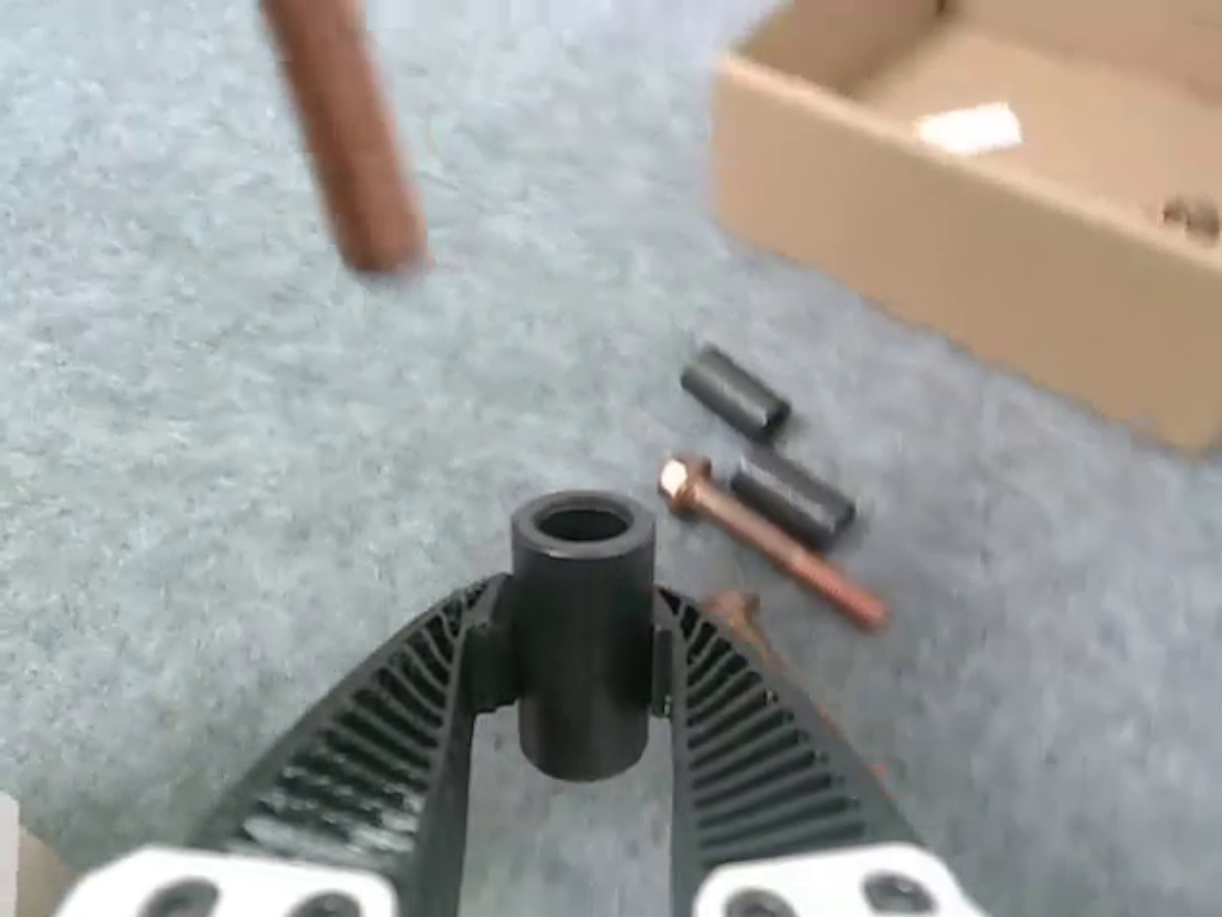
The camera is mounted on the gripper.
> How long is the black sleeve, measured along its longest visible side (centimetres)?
4.2 centimeters
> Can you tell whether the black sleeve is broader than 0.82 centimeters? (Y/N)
Y
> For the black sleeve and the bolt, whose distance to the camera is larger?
The bolt
